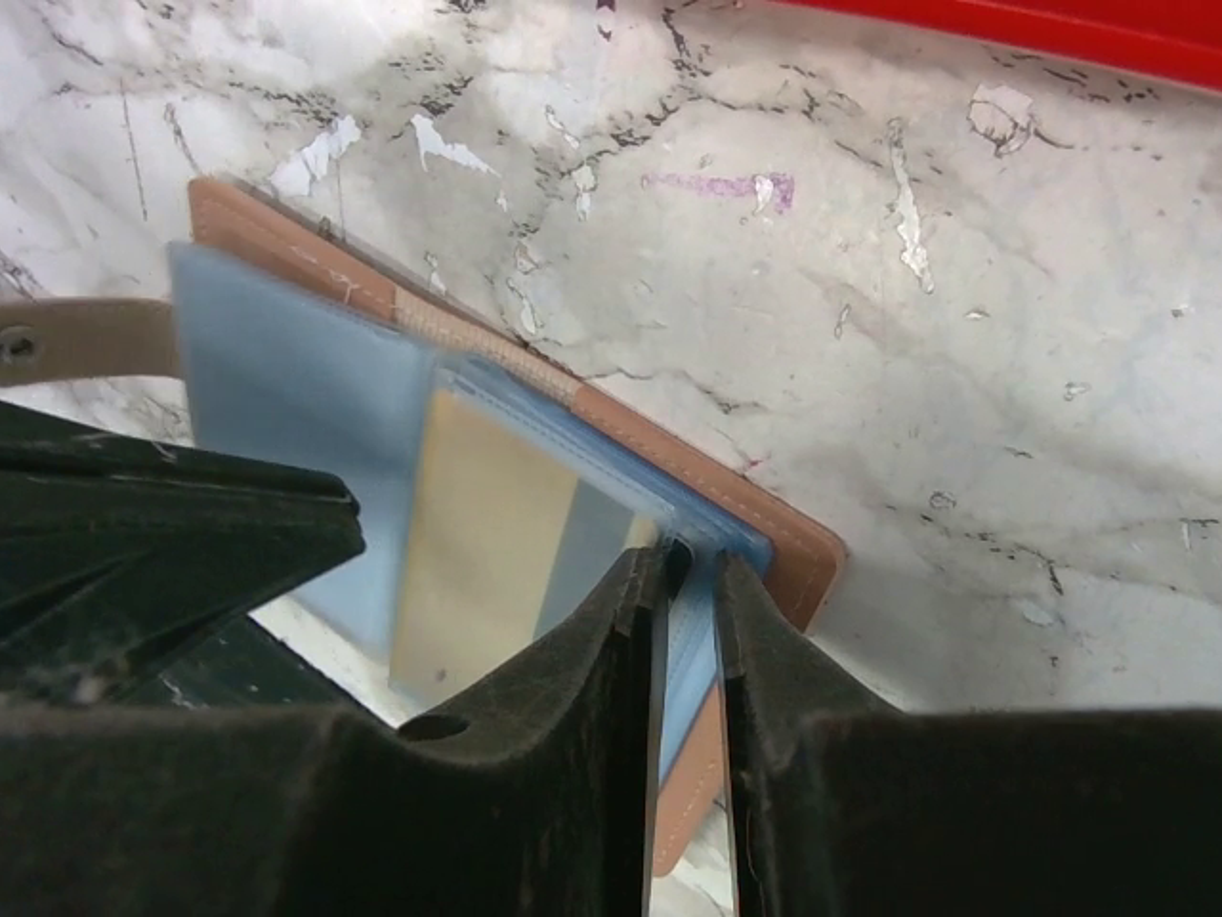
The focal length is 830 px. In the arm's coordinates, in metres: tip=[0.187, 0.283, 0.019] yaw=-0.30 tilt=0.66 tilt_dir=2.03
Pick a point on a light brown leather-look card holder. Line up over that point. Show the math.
Light brown leather-look card holder: pixel (239, 224)
Spot straight below the gripper: (706, 553)
Offset right in the picture: about -0.115 m
Offset up in the picture: about 0.054 m
Picture right, in the arm's axes = (cos(yaw), sin(yaw)) = (cos(-0.30), sin(-0.30)) = (0.955, -0.296)
Picture up, in the arm's axes = (-sin(yaw), cos(yaw)) = (0.296, 0.955)
Move = offset right * picture right + offset up * picture up = -0.115 * (0.955, -0.296) + 0.054 * (0.296, 0.955) = (-0.094, 0.086) m
New position = tip + move = (0.187, 0.283) + (-0.094, 0.086) = (0.093, 0.369) m
Length of the move = sqrt((-0.094)^2 + 0.086^2) = 0.127 m
Lined up already (within 0.02 m)? 0.127 >= 0.02, so no
